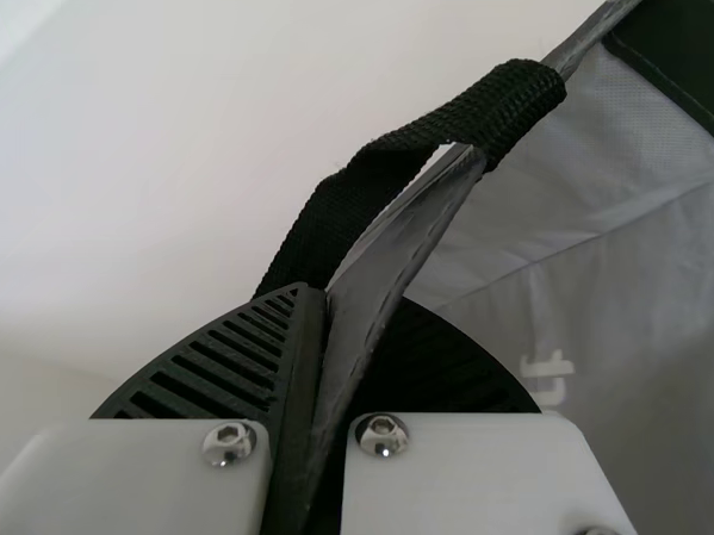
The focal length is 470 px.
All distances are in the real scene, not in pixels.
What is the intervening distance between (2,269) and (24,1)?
12.42 inches

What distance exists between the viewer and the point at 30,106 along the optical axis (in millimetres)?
348

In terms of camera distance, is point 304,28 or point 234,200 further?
point 234,200

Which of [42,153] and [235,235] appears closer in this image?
[42,153]

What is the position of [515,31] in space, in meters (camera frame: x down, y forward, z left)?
(-0.175, 0.336, -0.118)

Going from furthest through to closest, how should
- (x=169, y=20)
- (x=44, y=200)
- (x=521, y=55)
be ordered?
(x=44, y=200), (x=521, y=55), (x=169, y=20)

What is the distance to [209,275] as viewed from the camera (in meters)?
0.53

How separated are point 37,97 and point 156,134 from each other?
83 mm

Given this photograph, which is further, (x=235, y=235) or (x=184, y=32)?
(x=235, y=235)

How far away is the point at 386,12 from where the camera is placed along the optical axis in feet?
1.04

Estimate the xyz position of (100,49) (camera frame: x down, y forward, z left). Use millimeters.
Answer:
(-151, 318, 177)

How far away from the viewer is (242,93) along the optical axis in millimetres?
355

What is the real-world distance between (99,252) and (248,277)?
0.15 m

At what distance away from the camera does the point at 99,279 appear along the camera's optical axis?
1.686 ft

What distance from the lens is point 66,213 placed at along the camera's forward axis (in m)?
0.44

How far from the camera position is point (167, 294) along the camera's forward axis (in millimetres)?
550

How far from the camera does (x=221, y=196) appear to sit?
0.44 meters

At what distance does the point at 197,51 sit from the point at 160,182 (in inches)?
5.33

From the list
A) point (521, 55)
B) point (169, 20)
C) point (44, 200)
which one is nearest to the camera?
point (169, 20)

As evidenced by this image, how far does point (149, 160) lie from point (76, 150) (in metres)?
0.06

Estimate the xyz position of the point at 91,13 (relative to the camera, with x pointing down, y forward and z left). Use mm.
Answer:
(-165, 299, 173)

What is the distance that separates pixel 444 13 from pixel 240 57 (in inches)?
5.85

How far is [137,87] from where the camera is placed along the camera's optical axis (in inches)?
13.50
